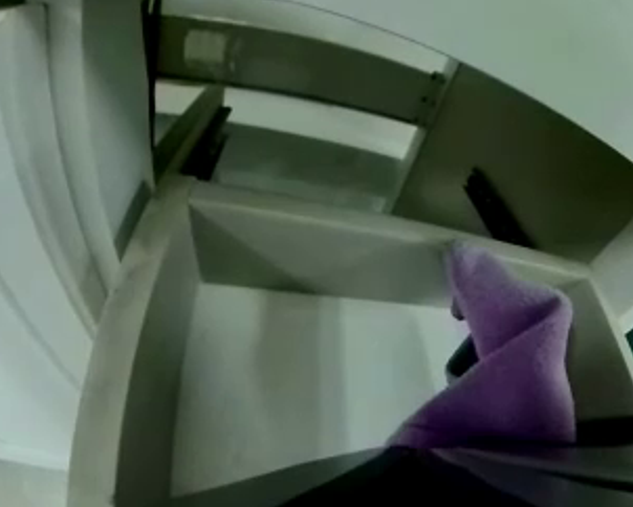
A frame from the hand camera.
Could you estimate how far point [522, 386] is from the camera? (Unit: metres) Reply in plain English. -> Looks like 0.101 m.
Could you estimate how far point [501, 311] is from the camera? (Unit: metres) Reply in plain English. -> Looks like 0.117 m.
Could you estimate how far point [200, 57] is from the camera? (Unit: metres) Reply in plain English. -> Looks like 0.415 m.
Could you estimate how far point [546, 212] is from the camera? (Unit: metres) Reply in plain English. -> Looks like 0.226 m.
Could you estimate how far point [424, 250] is from the camera? (Unit: metres) Reply in plain English. -> Looks like 0.141 m.
Could you estimate how far point [338, 235] is from the camera? (Unit: metres) Reply in plain English. -> Looks like 0.136 m.
Distance of point [325, 149] relative to point [424, 250]? (Unit: metres) Reply in plain English. -> It comes to 0.450 m.
Depth reading at point [325, 149]? (Unit: metres) Reply in plain English. -> About 0.552 m from the camera.
